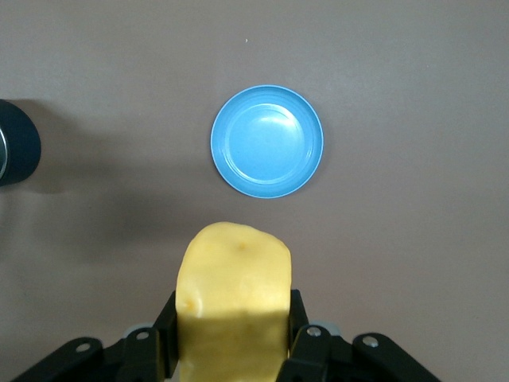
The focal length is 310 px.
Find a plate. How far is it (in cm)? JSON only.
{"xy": [267, 134], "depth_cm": 55.5}
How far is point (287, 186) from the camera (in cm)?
56.6
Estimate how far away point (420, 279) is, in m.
0.608
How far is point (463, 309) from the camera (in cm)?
61.9
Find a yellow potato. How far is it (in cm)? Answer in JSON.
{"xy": [232, 304], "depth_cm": 12.7}
